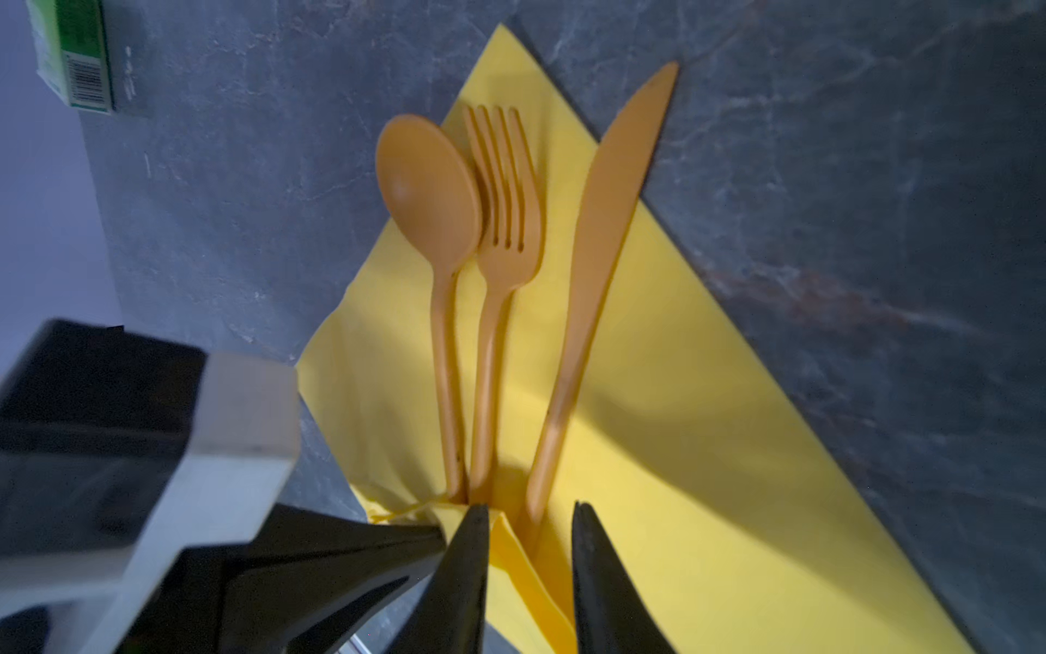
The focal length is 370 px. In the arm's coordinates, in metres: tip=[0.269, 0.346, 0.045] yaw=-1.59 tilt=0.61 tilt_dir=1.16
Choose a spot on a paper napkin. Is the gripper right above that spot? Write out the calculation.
Paper napkin: pixel (679, 453)
Going straight down, the gripper lands at: (524, 524)
Error right in the picture ≈ 0.031 m
Error up in the picture ≈ 0.012 m
Picture right, in the arm's axes = (cos(yaw), sin(yaw)) = (cos(-1.59), sin(-1.59)) = (-0.019, -1.000)
Picture up, in the arm's axes = (-sin(yaw), cos(yaw)) = (1.000, -0.019)
Move = error right × picture right + error up × picture up = 0.031 × (-0.019, -1.000) + 0.012 × (1.000, -0.019) = (0.011, -0.031) m
Goal = tip + move = (0.269, 0.346) + (0.011, -0.031) = (0.280, 0.315) m
Distance to move = √(0.011² + (-0.031)²) = 0.033 m
Lined up (within 0.02 m)? 0.033 ≥ 0.02, so no
